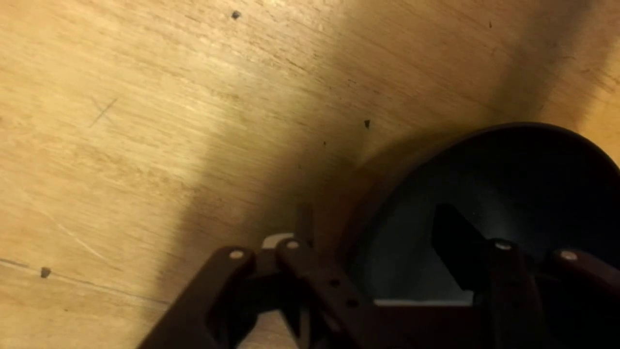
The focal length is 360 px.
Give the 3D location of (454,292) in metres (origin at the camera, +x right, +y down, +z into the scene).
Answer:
(0.093, 0.076, 0.233)

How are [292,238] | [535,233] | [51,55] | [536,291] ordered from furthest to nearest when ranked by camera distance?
[535,233] → [51,55] → [292,238] → [536,291]

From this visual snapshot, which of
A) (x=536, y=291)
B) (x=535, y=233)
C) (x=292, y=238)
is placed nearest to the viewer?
(x=536, y=291)

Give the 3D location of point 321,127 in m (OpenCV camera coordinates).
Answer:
(0.006, -0.028, 0.204)

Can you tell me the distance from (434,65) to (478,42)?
0.031 metres

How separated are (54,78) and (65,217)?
0.071 metres

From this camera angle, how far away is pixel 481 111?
8.74 inches

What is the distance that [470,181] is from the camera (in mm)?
210

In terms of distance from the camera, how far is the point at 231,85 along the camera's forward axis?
0.624 ft

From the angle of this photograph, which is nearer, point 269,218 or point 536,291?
point 536,291

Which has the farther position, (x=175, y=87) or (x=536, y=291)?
(x=175, y=87)

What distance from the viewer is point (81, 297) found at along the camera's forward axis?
0.196 m

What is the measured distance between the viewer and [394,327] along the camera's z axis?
0.251 feet

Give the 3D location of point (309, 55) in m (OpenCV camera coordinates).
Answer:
(-0.001, -0.067, 0.195)

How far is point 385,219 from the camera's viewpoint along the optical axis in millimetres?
210

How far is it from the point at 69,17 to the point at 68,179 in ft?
0.260

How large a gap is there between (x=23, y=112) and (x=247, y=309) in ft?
0.503

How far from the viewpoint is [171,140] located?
0.190 metres

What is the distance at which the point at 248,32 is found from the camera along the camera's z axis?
18.7 centimetres

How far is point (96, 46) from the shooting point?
17.5 cm

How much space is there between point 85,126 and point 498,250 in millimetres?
195

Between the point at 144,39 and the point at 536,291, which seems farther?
the point at 144,39
